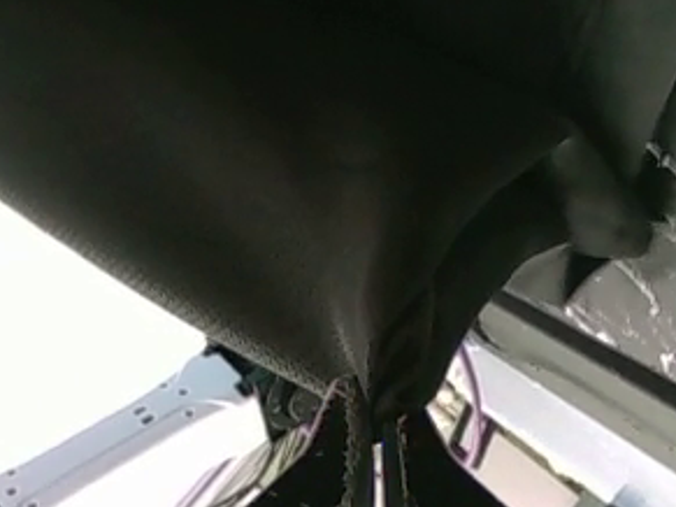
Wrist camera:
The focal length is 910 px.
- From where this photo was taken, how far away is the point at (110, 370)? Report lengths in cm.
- roughly 92.6 cm
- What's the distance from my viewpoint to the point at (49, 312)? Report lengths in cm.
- roughly 87.5 cm
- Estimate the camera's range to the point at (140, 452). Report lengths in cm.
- roughly 58.1 cm
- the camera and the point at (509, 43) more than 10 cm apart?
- yes
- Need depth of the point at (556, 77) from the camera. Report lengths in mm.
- roughly 198 mm
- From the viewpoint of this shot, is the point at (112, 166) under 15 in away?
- yes
